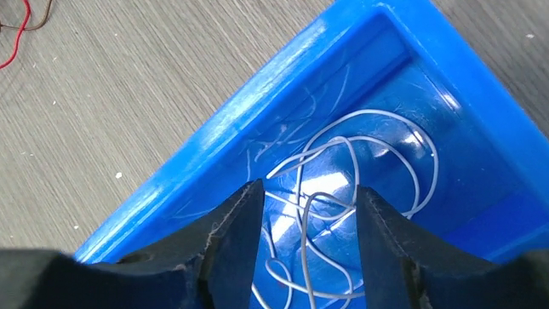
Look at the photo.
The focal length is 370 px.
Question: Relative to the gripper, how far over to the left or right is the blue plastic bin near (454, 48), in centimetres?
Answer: Right 4.0 cm.

